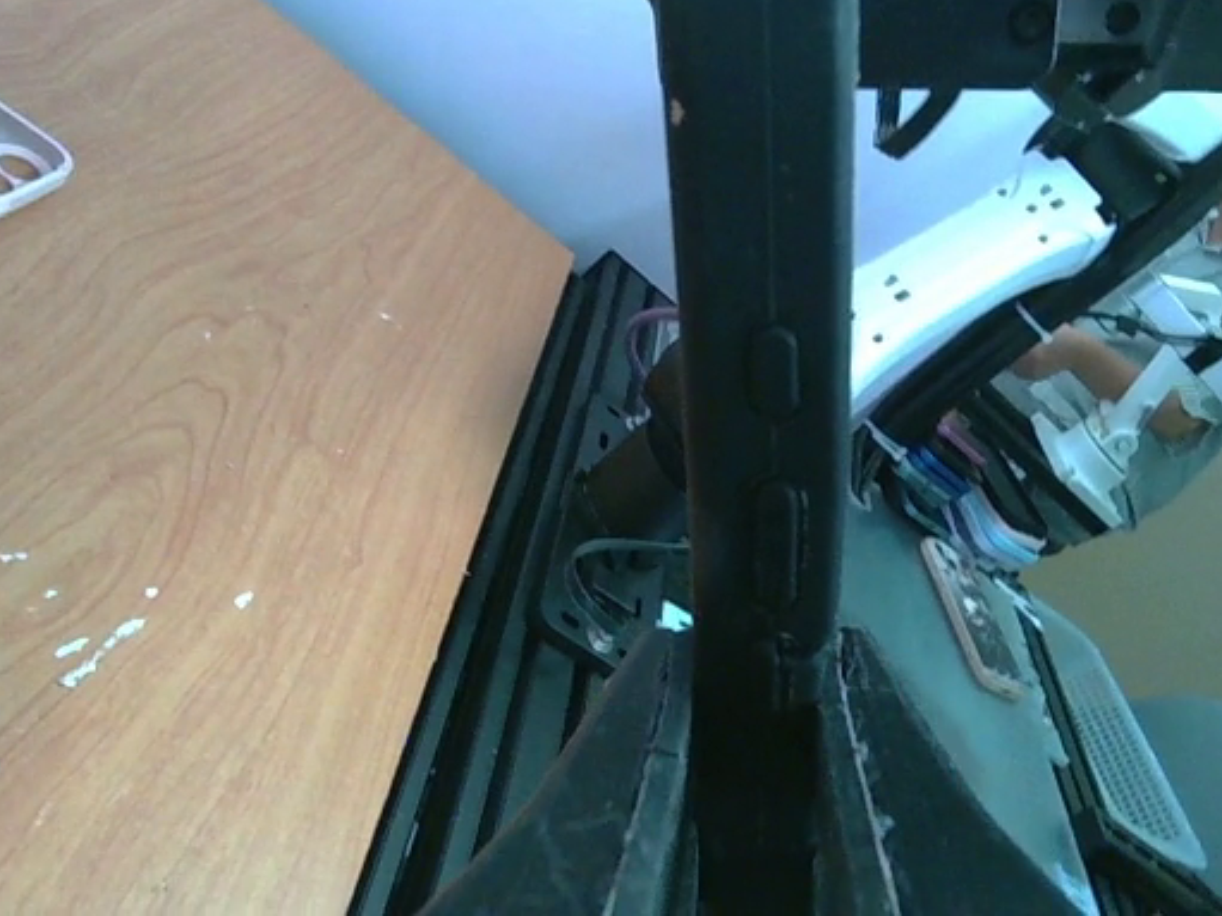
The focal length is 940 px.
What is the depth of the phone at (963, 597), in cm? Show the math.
Actual size ≈ 15.4 cm
Edge pixels: (937, 538), (1009, 700)
Size in the image = √((1009 − 937)² + (700 − 538)²) = 177 px
Depth = focal length × actual size / size in the image = 940 × 15.4 / 177 = 81.8 cm
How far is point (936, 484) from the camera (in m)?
0.873
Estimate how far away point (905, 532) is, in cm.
86.5
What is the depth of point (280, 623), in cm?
34.9
